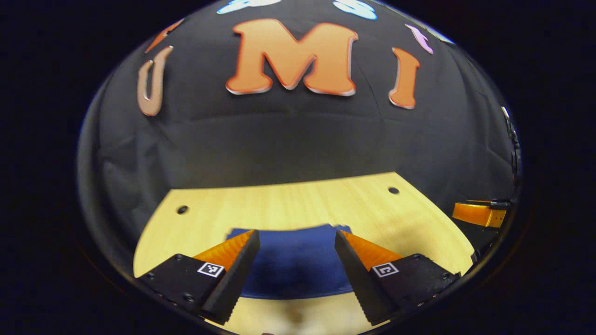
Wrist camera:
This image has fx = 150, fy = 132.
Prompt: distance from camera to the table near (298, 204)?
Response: 52.8 cm

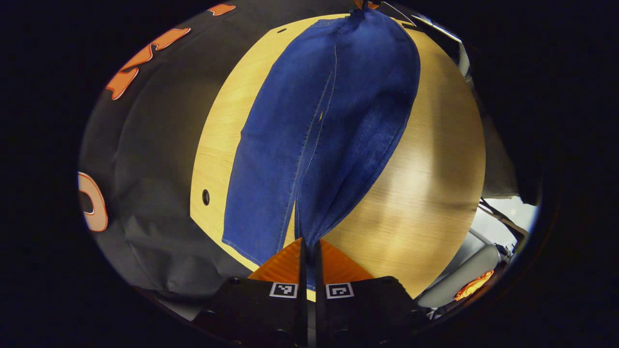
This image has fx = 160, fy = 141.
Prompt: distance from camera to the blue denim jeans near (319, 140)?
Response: 22.8 cm

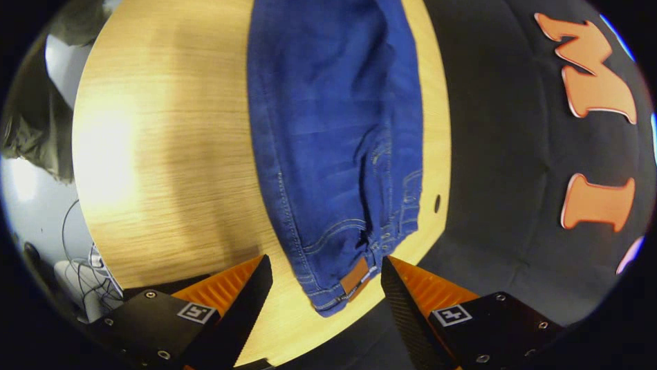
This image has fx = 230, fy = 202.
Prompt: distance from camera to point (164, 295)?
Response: 7.1 cm

